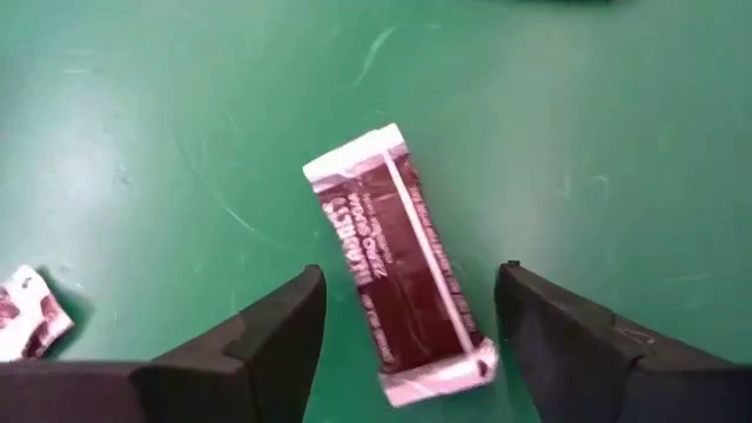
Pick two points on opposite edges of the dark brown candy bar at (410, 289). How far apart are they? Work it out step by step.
Physical span ≈ 7.5 cm
Endpoints: (355, 139), (449, 394)
Apparent span = √((449 - 355)² + (394 - 139)²) = 272 px
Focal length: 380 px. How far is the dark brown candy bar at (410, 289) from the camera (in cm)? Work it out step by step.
Depth = focal length × physical span / apparent span = 380 × 7.5 / 272 = 10.5 cm
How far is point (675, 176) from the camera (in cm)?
10.8
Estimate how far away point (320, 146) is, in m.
0.13
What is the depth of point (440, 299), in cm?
9.9
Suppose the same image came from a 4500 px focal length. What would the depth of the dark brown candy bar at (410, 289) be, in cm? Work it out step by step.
Depth = focal length × physical span / apparent span = 4500 × 7.5 / 272 = 124.1 cm
